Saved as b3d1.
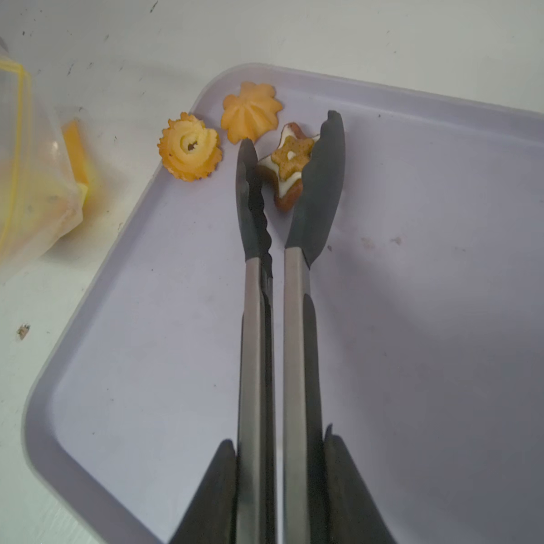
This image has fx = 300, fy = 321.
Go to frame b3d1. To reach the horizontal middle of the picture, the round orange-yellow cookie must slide right.
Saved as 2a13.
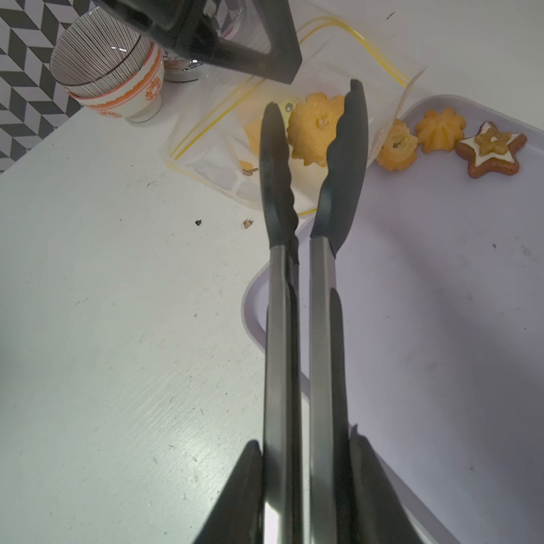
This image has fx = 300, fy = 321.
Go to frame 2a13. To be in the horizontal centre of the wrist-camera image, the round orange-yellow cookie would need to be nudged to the left.
